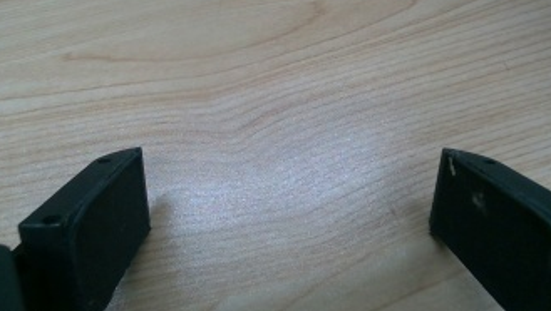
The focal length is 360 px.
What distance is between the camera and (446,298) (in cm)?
9.6

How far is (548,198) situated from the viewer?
0.069 meters

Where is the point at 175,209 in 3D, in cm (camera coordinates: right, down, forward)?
(-2.9, 1.6, 10.3)

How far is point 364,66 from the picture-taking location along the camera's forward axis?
0.130m

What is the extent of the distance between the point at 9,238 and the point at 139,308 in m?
0.043

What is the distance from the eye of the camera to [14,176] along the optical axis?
0.104m

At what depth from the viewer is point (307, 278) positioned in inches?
3.80

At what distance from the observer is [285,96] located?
0.122 m

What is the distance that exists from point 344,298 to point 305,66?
0.077 m

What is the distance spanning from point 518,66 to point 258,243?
0.369ft

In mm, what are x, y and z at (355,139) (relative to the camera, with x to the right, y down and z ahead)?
(25, -5, 116)

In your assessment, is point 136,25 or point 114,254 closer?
point 114,254

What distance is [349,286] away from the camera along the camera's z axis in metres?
0.096

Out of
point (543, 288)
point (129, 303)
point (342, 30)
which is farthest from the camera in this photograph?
point (342, 30)

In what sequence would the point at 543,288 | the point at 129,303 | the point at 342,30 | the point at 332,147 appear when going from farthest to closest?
the point at 342,30 > the point at 332,147 > the point at 129,303 > the point at 543,288

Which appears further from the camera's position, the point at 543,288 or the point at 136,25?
the point at 136,25

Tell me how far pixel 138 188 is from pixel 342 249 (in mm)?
56

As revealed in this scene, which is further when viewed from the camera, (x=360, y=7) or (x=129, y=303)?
(x=360, y=7)

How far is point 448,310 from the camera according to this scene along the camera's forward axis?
95 mm

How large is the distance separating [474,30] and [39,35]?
0.538ft

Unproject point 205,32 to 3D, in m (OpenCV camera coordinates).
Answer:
(-0.026, -0.046, 0.134)

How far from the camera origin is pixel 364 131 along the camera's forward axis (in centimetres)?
11.8
